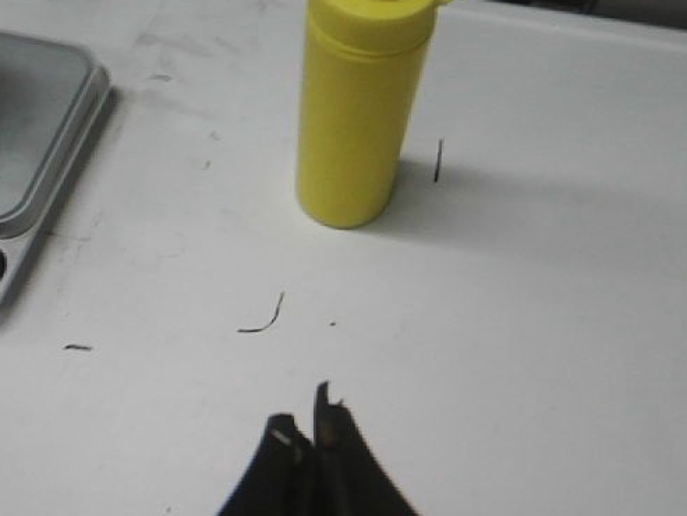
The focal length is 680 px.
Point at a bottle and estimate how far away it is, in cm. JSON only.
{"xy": [372, 6], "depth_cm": 29.9}
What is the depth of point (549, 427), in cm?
38.2
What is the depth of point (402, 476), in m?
0.367
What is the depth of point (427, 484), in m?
0.365
